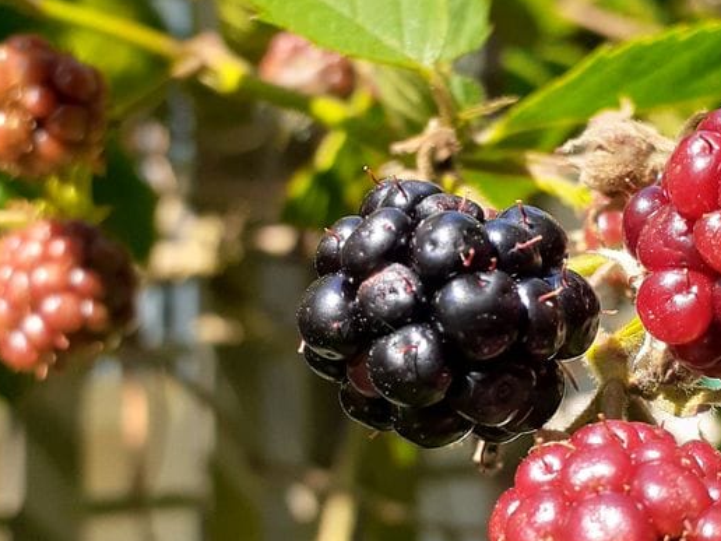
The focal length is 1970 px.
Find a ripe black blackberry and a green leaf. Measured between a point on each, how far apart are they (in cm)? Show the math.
Ripe black blackberry: pixel (443, 315), depth ≈ 14.8 cm
Green leaf: pixel (685, 69), depth ≈ 16.3 cm
Offset across the image ≈ 2.9 cm
Depth offset = 16.3 − 14.8 = 1.5 cm
Straight-line distance = √(offset across the image² + depth offset²) = √(2.9² + 1.5²) = 3.3 cm
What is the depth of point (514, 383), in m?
0.149
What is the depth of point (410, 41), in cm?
16.4
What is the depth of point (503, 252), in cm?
15.1
